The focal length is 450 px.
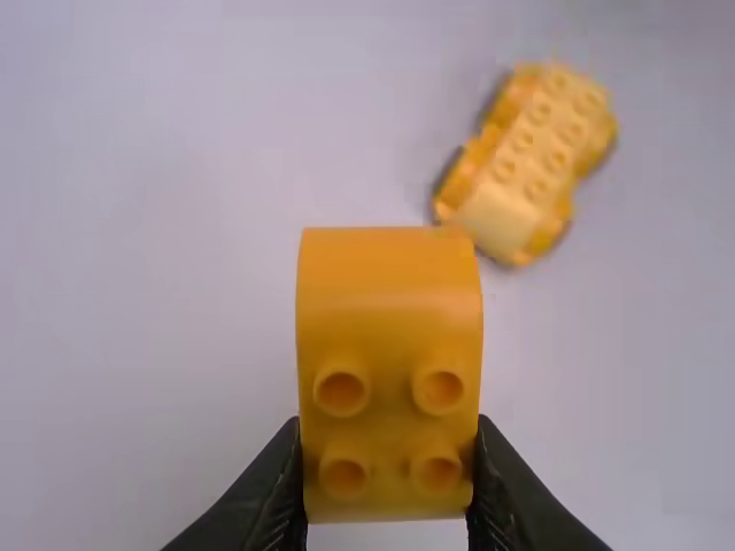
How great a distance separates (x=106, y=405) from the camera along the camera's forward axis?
0.198m

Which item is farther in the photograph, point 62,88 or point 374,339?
point 62,88

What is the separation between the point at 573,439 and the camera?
20.8 cm

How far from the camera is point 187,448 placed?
0.197 metres

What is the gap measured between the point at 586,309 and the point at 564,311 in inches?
0.45

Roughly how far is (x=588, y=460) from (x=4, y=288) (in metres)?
0.281

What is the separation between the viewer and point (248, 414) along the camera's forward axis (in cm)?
20.1

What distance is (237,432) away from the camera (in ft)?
0.654

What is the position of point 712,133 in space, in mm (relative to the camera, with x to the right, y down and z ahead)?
(182, -80, 241)

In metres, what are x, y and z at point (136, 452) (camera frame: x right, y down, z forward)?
(-0.106, 0.076, 0.195)

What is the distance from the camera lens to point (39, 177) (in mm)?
214

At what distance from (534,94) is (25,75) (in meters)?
0.247

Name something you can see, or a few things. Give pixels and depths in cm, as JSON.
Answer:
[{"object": "rounded yellow block", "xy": [388, 299], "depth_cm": 7.5}]

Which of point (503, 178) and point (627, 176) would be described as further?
point (627, 176)

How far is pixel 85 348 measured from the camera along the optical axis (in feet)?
0.661

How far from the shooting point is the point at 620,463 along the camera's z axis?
0.208 meters

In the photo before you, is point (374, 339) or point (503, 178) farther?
point (503, 178)

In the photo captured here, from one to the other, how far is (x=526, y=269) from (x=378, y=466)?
0.165 m
